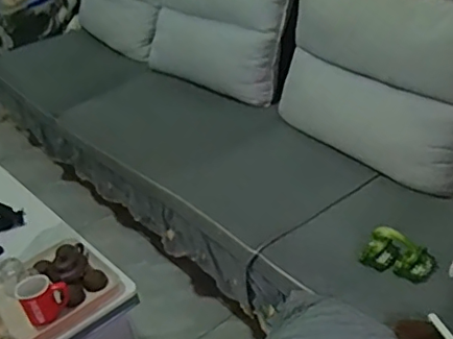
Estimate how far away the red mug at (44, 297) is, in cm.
135.1
